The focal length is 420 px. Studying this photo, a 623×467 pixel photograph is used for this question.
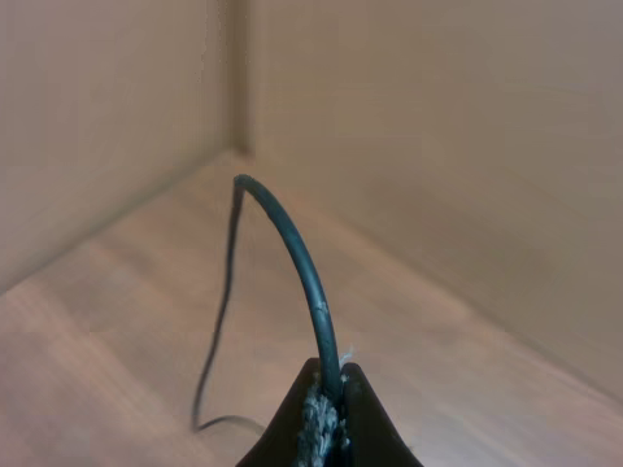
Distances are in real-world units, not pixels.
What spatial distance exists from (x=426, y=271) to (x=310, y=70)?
1.109 feet

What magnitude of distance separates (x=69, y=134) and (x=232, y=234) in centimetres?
24.9

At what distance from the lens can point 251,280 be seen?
24.45 inches

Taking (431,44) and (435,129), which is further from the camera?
(435,129)

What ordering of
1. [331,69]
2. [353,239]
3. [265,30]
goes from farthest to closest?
1. [353,239]
2. [265,30]
3. [331,69]

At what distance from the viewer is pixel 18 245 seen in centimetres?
56.6

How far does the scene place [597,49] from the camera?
34.5 centimetres

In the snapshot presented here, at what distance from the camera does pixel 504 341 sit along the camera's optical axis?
0.59 meters

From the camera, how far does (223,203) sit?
711 millimetres

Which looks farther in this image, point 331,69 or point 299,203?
point 299,203

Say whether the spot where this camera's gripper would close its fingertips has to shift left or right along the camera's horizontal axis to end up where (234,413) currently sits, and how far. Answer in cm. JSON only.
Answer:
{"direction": "left", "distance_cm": 9.6}

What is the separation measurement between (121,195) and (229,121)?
21.8 cm

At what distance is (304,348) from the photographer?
56.3 cm

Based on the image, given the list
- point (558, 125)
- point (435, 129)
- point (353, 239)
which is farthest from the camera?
point (353, 239)

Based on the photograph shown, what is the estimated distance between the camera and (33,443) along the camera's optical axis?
1.545 ft

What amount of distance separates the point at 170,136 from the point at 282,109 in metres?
0.18

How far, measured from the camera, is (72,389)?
50.8 cm

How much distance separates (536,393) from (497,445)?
9.8 cm

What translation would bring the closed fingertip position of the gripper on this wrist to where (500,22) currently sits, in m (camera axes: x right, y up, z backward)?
(0.172, 0.233, -0.288)

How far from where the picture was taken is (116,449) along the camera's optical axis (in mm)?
472

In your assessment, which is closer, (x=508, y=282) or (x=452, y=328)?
(x=508, y=282)

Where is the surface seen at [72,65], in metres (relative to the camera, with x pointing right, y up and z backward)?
(-0.269, 0.190, -0.493)

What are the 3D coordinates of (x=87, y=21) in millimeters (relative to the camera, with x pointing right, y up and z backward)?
(-245, 234, -478)

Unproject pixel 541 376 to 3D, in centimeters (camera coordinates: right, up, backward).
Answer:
(32.0, -19.9, -56.1)

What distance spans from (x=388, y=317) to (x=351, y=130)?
0.27 meters

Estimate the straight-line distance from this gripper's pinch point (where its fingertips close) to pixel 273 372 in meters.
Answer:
0.47

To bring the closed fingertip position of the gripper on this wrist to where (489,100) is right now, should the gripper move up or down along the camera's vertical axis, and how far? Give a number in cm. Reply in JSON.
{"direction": "up", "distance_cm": 17.4}
